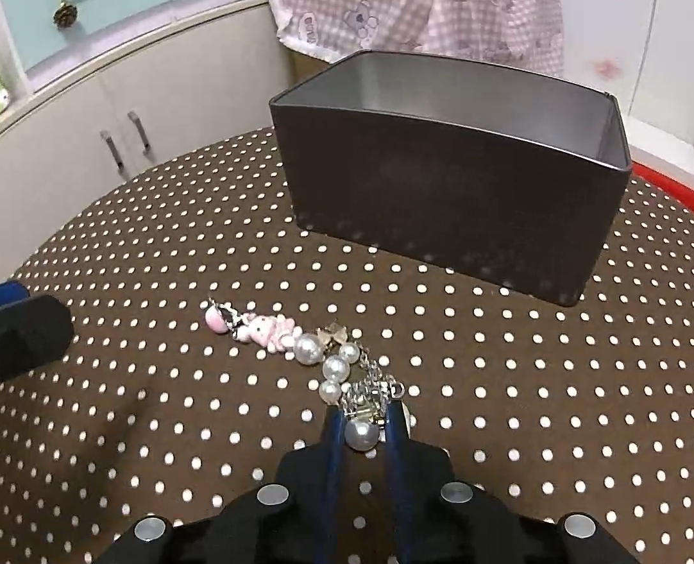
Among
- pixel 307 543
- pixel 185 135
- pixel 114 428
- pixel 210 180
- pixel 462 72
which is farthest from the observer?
pixel 185 135

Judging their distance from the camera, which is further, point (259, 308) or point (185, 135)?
point (185, 135)

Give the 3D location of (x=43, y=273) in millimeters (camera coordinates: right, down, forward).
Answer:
(-208, -13, 214)

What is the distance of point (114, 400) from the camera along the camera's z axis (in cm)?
14.3

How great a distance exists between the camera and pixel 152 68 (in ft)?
2.168

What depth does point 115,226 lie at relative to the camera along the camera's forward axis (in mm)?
234

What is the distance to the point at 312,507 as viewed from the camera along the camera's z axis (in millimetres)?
74

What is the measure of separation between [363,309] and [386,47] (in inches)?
28.16

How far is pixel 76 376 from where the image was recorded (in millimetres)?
153

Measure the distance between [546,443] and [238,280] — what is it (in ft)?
0.481

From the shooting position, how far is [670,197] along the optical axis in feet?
0.663

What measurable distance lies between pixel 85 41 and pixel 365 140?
33.26 inches

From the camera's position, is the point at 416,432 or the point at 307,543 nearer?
the point at 307,543

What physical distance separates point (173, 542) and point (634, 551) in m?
0.135

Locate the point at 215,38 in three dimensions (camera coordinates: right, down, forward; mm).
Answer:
(-296, -558, 741)

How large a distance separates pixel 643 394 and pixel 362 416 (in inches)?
4.37

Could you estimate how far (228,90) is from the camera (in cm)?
84.2

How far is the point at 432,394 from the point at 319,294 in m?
0.065

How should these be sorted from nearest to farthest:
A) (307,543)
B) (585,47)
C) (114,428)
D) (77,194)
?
1. (307,543)
2. (114,428)
3. (77,194)
4. (585,47)

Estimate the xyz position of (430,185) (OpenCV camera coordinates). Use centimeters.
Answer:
(3.1, -3.7, 14.7)

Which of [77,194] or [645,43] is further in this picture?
[645,43]

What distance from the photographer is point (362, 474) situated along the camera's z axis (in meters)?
0.116

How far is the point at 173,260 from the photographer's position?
0.651 feet
